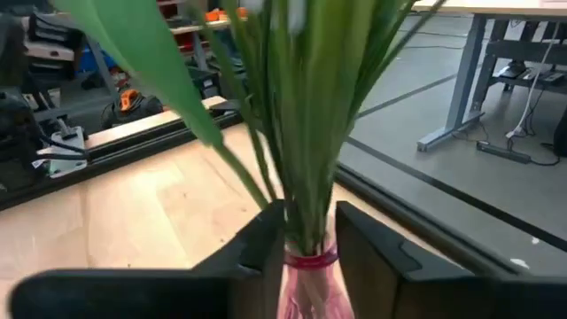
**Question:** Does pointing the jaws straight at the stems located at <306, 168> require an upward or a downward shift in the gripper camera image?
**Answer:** up

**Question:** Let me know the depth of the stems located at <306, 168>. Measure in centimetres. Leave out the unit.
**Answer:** 9.6

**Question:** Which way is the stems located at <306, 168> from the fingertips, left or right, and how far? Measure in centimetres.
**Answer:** 0.3 to the left

